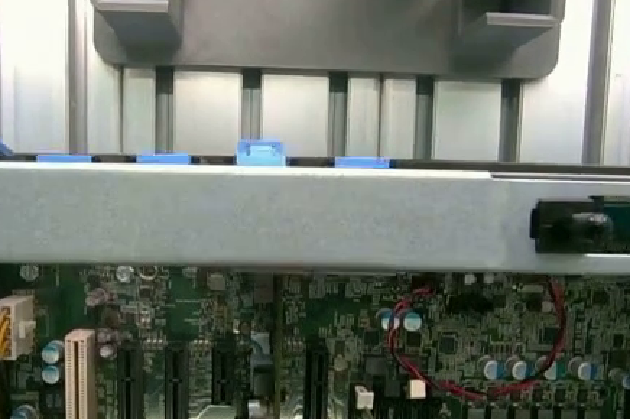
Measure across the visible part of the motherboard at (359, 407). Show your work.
True size ≈ 27.4 cm
Edges: (10, 398), (622, 415)
Apparent size = √((622 − 10)² + (415 − 398)²) = 612 px
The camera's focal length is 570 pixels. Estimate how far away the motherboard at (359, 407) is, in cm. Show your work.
Depth = focal length × true size ÷ apparent size = 570 × 27.4 ÷ 612 = 25.5 cm
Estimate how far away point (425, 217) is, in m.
0.095
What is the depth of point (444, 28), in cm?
25.2
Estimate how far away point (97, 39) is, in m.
0.250
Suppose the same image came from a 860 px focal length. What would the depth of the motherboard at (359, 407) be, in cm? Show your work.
Depth = focal length × true size ÷ apparent size = 860 × 27.4 ÷ 612 = 38.5 cm
